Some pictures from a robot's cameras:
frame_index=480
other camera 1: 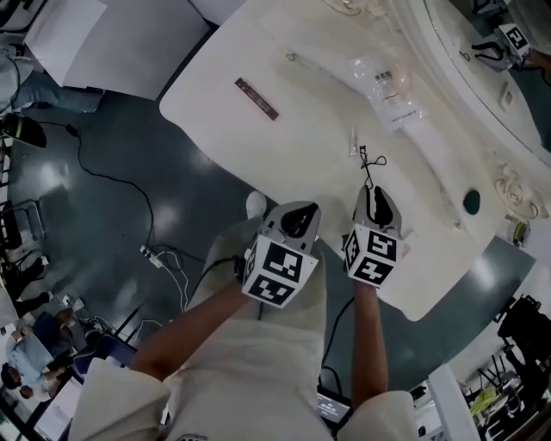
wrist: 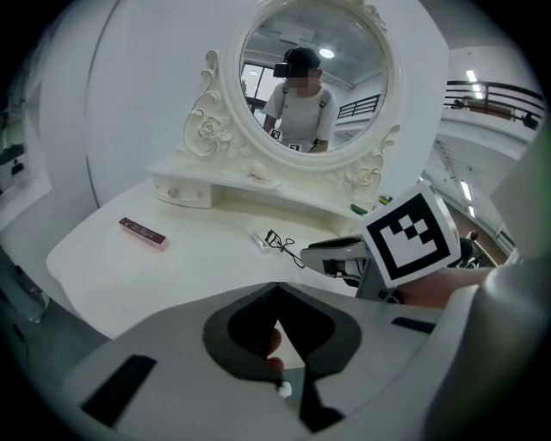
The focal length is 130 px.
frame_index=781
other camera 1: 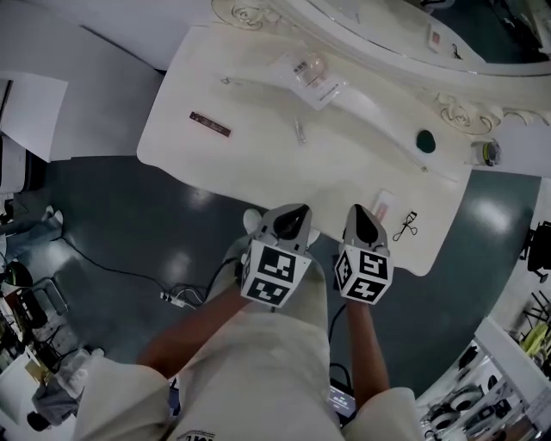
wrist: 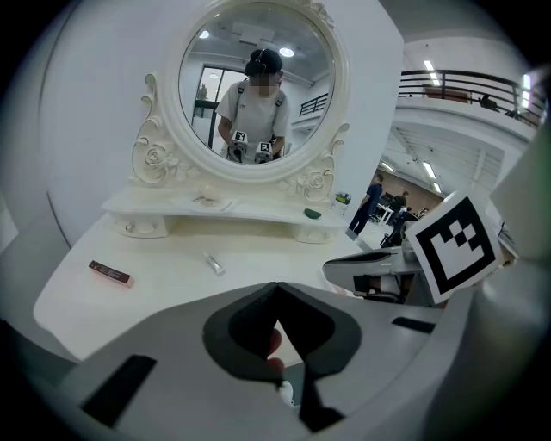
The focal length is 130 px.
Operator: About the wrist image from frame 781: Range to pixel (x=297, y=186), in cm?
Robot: 43.4 centimeters.
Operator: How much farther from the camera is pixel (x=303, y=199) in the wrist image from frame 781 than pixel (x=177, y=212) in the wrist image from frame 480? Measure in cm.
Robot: 20.0 centimeters.
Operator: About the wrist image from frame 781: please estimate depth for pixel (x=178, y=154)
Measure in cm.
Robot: 28.1 centimeters.
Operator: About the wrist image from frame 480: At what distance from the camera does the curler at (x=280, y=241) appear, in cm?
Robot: 29.1 centimeters.
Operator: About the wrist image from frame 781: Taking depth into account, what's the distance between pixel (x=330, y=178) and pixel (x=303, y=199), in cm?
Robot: 12.7 centimeters.
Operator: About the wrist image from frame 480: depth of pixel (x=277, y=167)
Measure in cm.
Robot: 36.2 centimeters.
